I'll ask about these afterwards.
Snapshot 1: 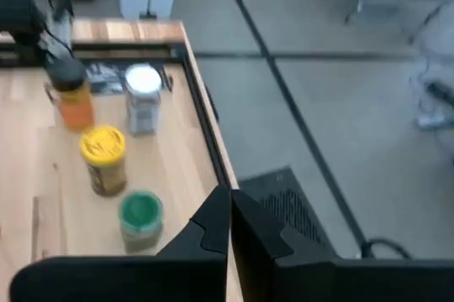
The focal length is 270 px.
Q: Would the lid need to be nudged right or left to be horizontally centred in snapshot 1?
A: right
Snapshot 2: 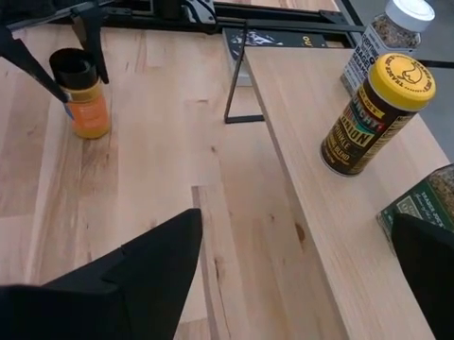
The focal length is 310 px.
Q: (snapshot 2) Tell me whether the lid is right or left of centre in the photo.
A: right
